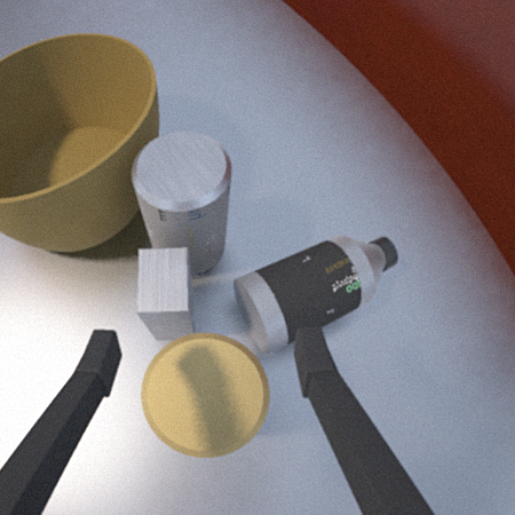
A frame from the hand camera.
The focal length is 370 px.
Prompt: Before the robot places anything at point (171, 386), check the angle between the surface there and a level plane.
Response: roughly 0 degrees

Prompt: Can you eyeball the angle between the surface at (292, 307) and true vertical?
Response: roughly 68 degrees

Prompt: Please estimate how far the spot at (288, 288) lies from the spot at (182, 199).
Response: roughly 10 centimeters

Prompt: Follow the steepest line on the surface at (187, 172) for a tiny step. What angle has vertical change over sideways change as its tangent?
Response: roughly 0 degrees

